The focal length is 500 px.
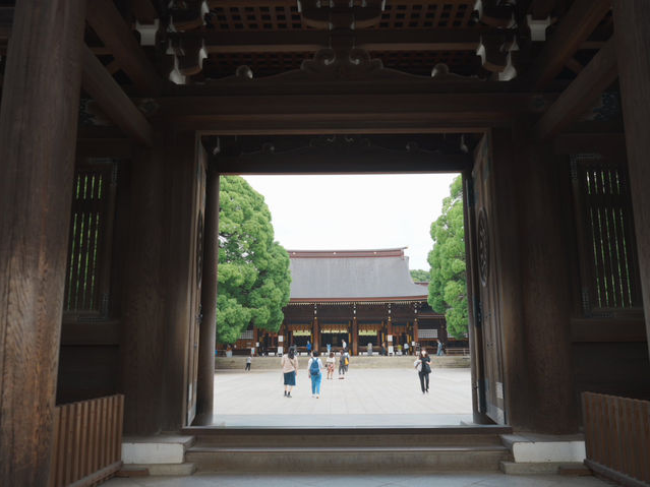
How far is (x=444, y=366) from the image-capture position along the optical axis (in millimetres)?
24256

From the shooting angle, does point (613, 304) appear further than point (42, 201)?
Yes

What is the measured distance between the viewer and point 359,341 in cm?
3196

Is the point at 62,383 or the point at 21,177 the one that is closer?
the point at 21,177

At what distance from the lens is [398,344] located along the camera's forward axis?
29.5 meters

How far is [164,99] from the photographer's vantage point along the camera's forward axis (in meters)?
4.90

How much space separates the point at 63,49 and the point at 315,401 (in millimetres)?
8766

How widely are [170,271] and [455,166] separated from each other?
3.64 m

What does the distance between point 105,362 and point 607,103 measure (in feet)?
17.7

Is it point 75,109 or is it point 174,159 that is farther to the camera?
point 174,159

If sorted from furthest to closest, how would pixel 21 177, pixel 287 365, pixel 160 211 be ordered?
pixel 287 365 > pixel 160 211 > pixel 21 177

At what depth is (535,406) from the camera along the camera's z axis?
4443mm

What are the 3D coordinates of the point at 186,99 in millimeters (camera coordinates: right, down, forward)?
(-1342, -1401, 4881)

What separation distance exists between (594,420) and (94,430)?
148 inches

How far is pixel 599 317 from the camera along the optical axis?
181 inches

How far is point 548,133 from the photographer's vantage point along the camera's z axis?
15.0ft

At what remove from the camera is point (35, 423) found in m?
2.66

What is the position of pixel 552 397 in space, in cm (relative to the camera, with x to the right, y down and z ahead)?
(197, 133, 436)

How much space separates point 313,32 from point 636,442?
437 cm

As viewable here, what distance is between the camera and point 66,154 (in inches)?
118

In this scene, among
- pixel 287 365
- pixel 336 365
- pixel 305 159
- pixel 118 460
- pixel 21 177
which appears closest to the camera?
pixel 21 177

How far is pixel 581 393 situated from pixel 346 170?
3.57m

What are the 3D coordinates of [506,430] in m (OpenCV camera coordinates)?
(1.59, 1.65, 4.43)
